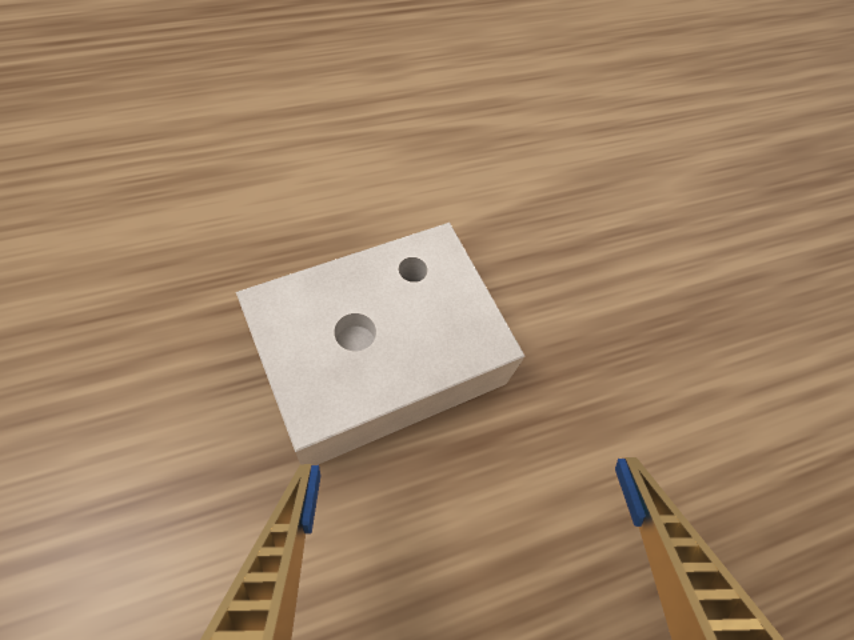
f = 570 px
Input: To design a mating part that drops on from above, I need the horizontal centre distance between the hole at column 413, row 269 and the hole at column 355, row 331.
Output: 1.2 inches
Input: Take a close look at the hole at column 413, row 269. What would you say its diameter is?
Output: 0.4 inches
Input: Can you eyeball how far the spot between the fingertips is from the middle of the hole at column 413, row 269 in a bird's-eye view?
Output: 2.9 inches
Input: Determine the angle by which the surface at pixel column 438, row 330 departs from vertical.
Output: 90 degrees
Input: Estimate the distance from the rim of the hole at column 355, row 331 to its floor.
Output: 0.4 inches
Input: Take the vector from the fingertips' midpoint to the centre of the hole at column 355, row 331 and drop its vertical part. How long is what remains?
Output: 2.2 inches
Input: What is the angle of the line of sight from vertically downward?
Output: 27 degrees
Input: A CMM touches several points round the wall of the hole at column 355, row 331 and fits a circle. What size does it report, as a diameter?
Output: 0.5 inches
